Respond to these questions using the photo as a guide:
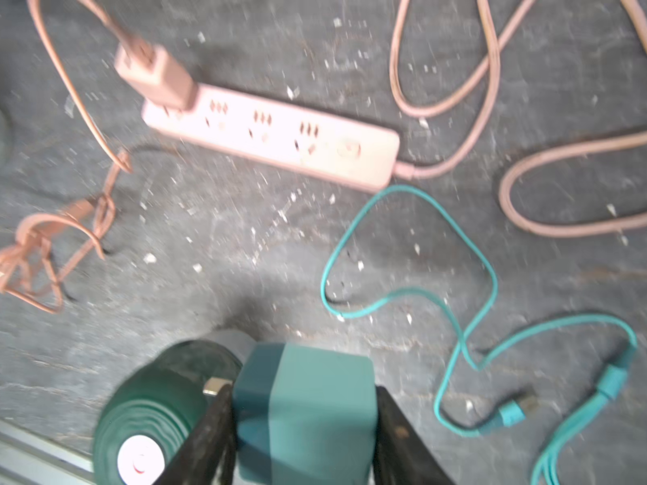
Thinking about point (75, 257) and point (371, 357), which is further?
point (75, 257)

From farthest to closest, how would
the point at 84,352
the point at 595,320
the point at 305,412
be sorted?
the point at 84,352 → the point at 595,320 → the point at 305,412

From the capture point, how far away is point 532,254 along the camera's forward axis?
23.8 cm

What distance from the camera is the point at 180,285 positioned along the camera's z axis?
25.9 centimetres

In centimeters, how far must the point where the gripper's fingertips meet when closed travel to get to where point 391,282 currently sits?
16.4

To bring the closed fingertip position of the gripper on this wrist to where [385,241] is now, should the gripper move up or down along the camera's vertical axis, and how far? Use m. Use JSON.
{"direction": "up", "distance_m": 0.052}

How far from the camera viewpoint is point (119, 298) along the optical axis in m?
0.263

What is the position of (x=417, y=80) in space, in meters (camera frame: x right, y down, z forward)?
(0.084, -0.137, 0.252)

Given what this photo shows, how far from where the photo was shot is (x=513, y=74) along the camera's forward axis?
0.809 ft

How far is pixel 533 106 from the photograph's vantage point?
0.245m

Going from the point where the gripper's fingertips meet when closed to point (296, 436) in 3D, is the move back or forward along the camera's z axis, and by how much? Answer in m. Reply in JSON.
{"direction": "back", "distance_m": 0.019}

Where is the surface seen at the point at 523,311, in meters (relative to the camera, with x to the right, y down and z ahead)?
(0.166, 0.054, 0.236)

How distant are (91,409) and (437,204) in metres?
0.382

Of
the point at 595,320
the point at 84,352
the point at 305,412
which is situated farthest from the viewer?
the point at 84,352

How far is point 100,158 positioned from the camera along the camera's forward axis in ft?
0.894

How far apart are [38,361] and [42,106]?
0.258 metres

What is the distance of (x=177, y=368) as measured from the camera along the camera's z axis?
0.518ft

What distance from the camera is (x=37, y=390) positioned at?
0.264 metres

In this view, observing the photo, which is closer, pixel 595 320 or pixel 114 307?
pixel 595 320

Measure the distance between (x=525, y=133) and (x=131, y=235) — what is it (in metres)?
0.378

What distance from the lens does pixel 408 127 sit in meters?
0.251

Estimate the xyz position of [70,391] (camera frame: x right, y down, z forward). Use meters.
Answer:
(-0.258, 0.142, 0.262)

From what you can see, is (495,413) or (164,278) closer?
(495,413)

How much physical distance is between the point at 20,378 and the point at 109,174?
0.221 m

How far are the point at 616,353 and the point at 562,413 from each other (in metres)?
0.061

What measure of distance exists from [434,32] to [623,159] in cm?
18.5

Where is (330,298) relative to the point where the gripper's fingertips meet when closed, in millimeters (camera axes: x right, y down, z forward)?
(10, -3, 153)
